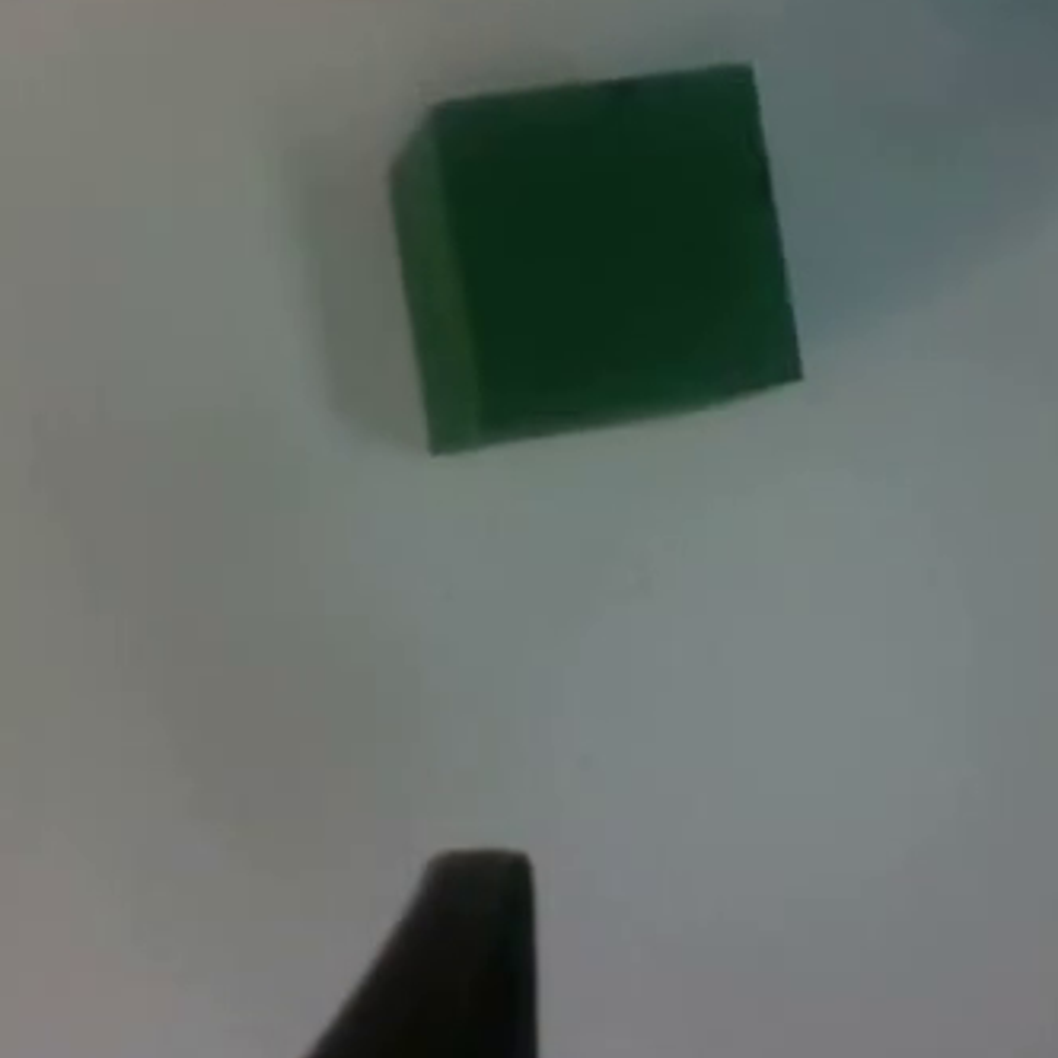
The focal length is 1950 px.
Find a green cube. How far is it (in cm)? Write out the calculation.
Location: (591, 250)
Opposite edges: (405, 284), (776, 223)
Size in pixels = √((776 - 405)² + (284 - 223)²) = 376 px
Actual size ≈ 6.0 cm
Depth = focal length · actual size / size in pixels = 1950 · 6.0 / 376 = 31.1 cm
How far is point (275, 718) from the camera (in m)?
0.313
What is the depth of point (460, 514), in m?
0.323
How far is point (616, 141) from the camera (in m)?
0.286
